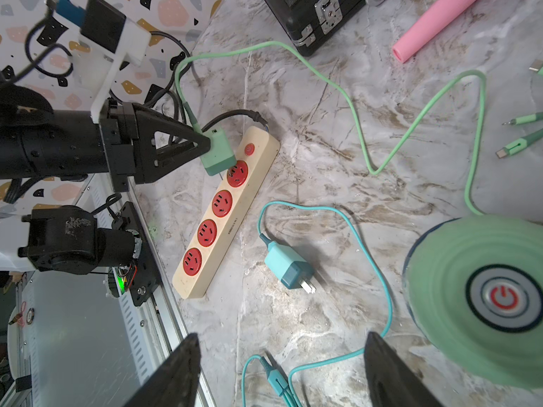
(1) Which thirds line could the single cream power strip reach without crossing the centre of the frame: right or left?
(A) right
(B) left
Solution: B
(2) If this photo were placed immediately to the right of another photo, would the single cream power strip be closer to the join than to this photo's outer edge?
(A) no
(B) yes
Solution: B
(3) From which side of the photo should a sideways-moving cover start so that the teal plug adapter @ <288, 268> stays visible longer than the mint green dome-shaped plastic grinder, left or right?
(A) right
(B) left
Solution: A
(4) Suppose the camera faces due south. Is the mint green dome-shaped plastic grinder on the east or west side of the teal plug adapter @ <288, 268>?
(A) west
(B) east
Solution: A
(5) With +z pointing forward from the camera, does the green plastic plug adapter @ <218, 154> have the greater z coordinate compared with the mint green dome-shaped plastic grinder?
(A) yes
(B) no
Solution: A
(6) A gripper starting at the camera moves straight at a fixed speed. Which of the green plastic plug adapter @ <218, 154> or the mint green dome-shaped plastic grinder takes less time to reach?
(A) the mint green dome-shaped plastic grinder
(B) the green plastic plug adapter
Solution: A
